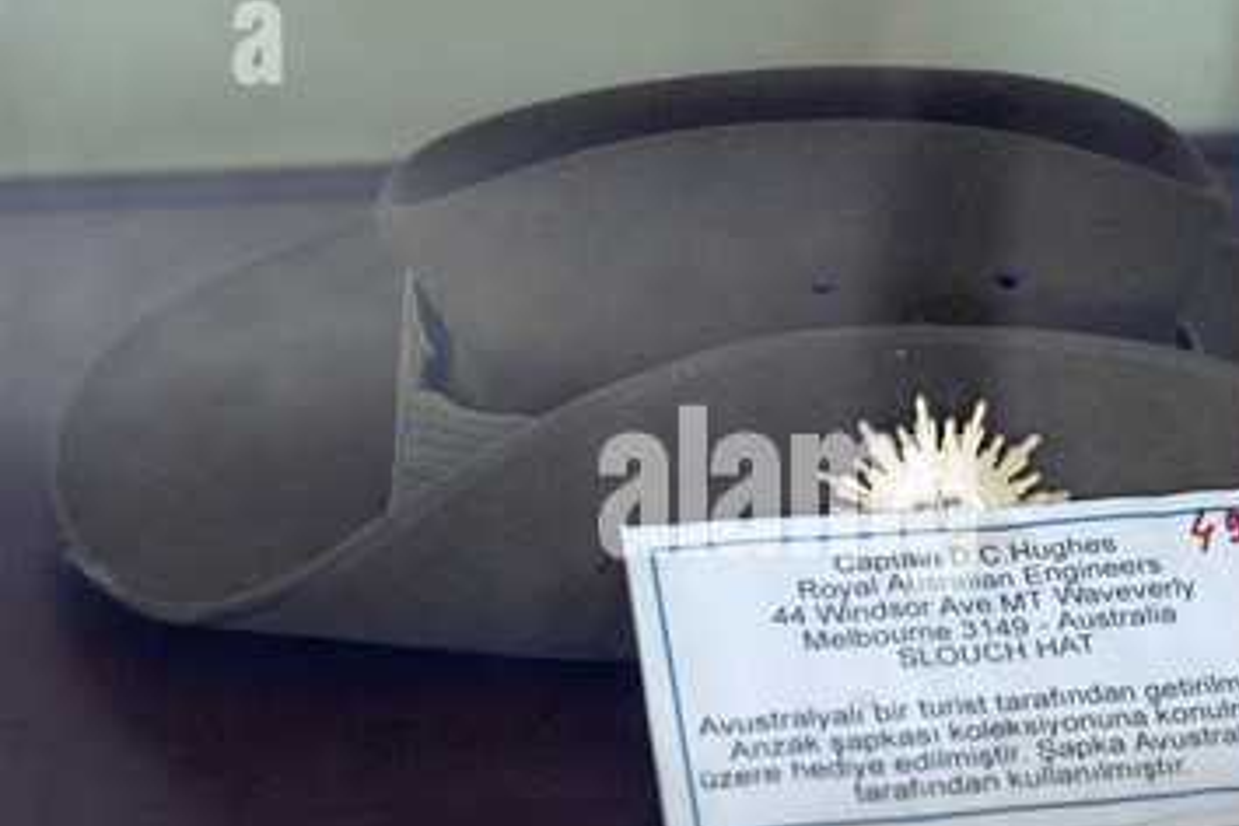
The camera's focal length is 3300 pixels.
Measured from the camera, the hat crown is 78.4cm away.
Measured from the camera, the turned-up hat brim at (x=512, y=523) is 74.5cm away.
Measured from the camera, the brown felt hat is 78.2cm away.
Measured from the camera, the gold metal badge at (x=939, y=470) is 76.0cm away.
